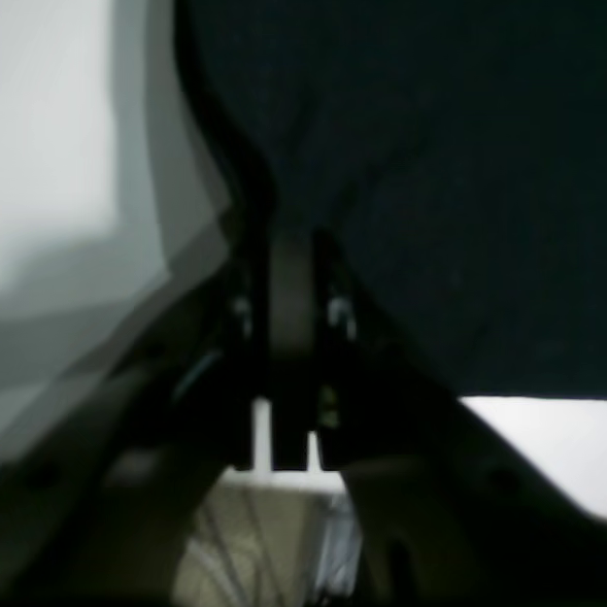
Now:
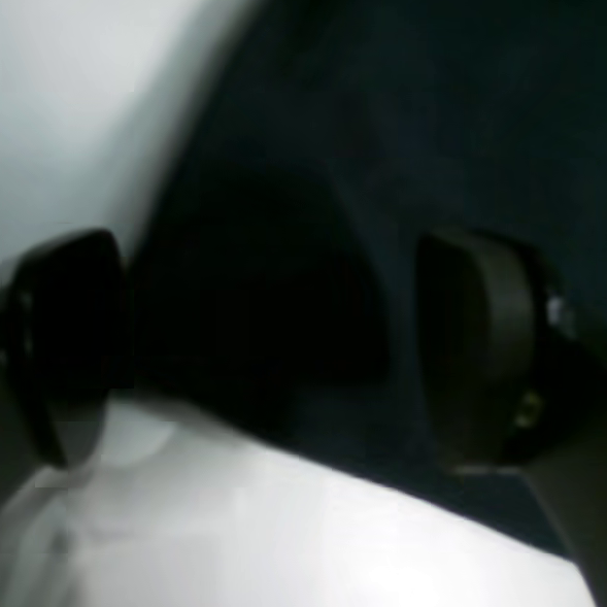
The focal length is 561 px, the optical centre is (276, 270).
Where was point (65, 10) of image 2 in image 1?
out of view
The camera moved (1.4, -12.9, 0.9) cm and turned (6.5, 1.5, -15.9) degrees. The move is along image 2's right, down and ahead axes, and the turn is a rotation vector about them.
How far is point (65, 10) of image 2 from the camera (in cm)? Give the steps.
Same point in image 1: out of view, so can't triangulate
Depth ≈ 12.0 cm
